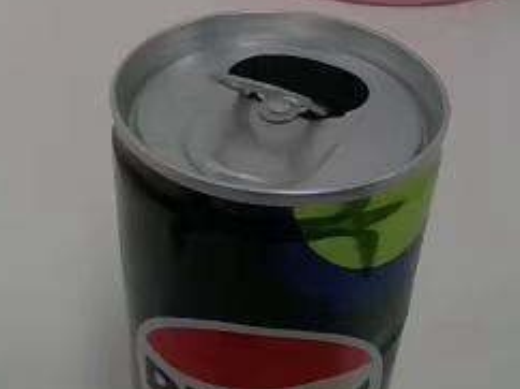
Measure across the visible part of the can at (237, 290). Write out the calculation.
Real span ≈ 4.7 cm
Edges: (127, 290), (411, 290)
Span in the image = 411 - 127 = 284 px
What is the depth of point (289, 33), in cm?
14.9
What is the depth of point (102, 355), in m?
0.221
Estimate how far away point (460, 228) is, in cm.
26.4
